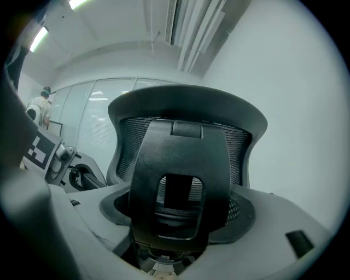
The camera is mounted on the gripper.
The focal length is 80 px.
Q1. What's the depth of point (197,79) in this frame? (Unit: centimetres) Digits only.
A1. 157.3

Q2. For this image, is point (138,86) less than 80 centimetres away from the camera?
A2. Nope

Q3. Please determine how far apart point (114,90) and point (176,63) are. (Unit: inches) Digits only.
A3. 59.5

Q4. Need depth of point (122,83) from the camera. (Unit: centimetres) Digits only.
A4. 134.0

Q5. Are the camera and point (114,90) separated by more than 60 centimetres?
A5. Yep

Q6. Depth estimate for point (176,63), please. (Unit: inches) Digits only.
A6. 60.2

